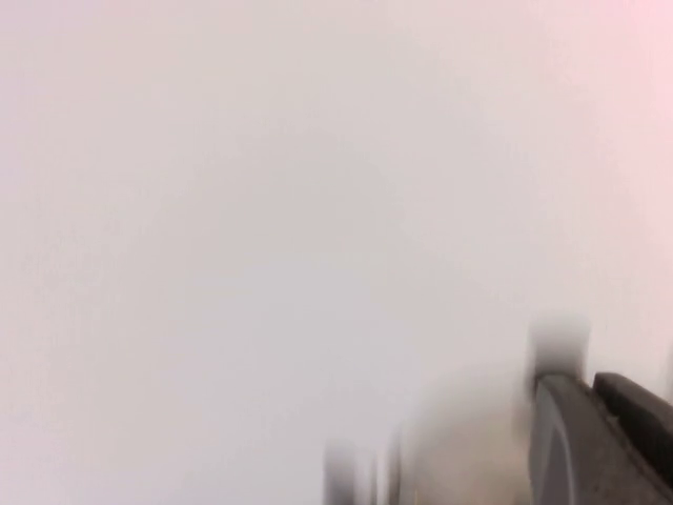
Between the point at x=591, y=415 and the point at x=639, y=473, what's the distance? (in centimeters)
=> 1.6 centimeters
Say the depth of the point at x=590, y=407. (in centimeters)
=> 9.6 centimeters
What depth would a depth sensor at the camera report for the point at x=591, y=415? (in centimeters)
=> 9.4 centimeters
How far into the scene is the point at x=639, y=473, counting from the camera? (in centimeters)
=> 7.9 centimeters
i need the depth for the point at x=573, y=466
(in centimeters)
=> 8.2 centimeters
